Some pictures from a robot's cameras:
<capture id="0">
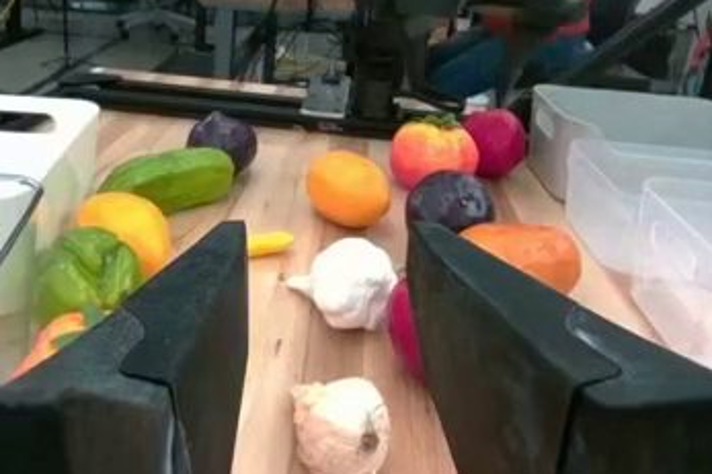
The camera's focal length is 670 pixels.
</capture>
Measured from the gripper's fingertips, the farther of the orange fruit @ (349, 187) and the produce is the orange fruit.
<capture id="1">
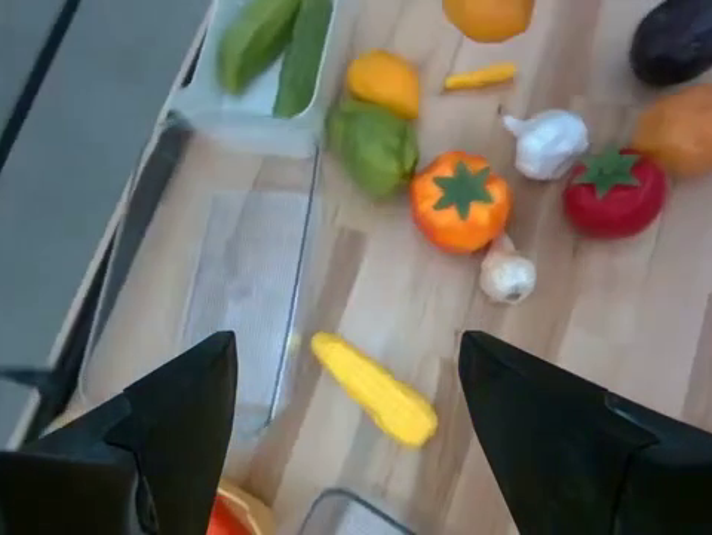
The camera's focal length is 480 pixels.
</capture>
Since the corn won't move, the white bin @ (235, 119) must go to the right in the image to meet it.
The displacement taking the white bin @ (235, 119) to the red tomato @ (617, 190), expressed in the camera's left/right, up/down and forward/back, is 28.3 centimeters right, 7.2 centimeters down and 6.7 centimeters back.
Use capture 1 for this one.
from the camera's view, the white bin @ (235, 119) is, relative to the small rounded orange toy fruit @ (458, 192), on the left.
